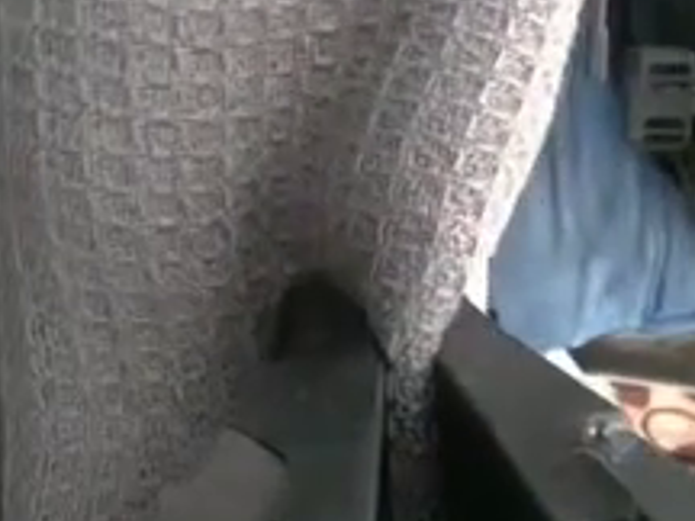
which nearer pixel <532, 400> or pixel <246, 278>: pixel <532, 400>
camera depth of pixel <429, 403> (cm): 9.1
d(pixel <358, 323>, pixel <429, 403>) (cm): 1.1
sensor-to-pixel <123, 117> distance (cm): 10.7
